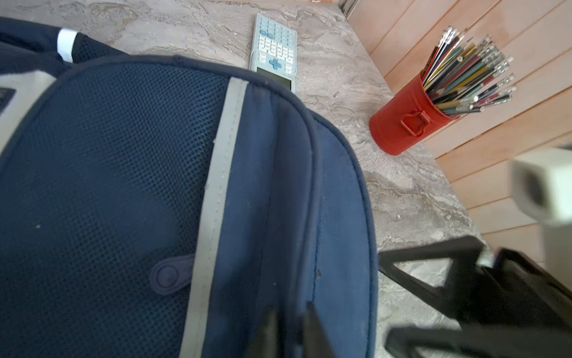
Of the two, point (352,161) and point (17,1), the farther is point (17,1).
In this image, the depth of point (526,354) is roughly 4 inches.
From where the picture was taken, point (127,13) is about 13 inches away.
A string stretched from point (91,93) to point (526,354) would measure 9 inches.
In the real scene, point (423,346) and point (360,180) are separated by 4 inches, point to point.
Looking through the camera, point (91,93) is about 5 inches away.
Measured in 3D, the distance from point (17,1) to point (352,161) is 17 inches.
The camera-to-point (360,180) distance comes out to 5 inches.
